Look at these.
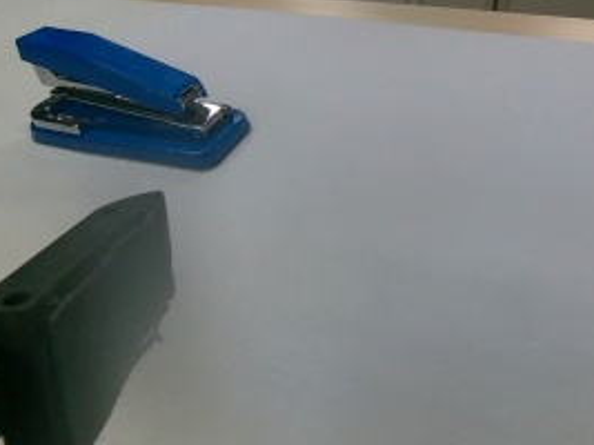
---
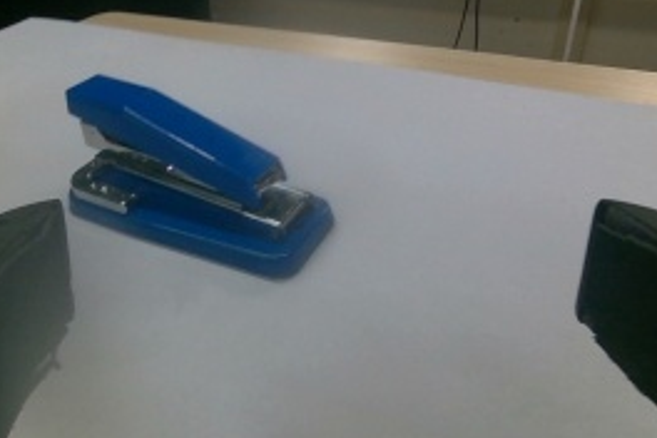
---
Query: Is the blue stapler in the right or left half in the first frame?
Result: left
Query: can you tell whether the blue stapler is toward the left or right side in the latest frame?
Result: left
